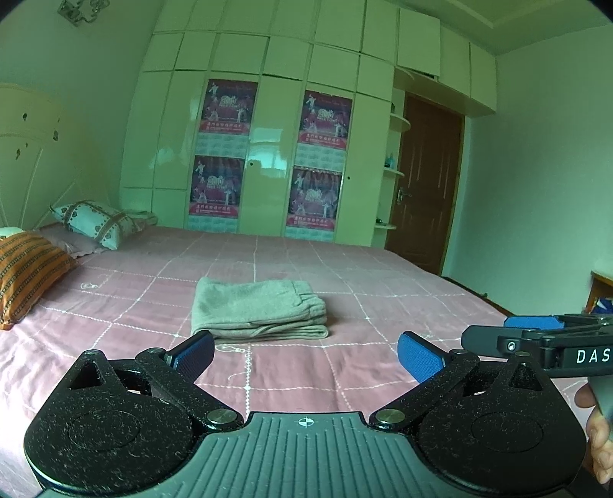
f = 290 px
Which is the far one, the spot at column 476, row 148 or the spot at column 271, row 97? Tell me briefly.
The spot at column 476, row 148 is the farther one.
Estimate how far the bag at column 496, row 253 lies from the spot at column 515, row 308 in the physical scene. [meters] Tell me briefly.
This photo doesn't show any bag.
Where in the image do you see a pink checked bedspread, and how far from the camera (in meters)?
column 344, row 375, 0.48 m
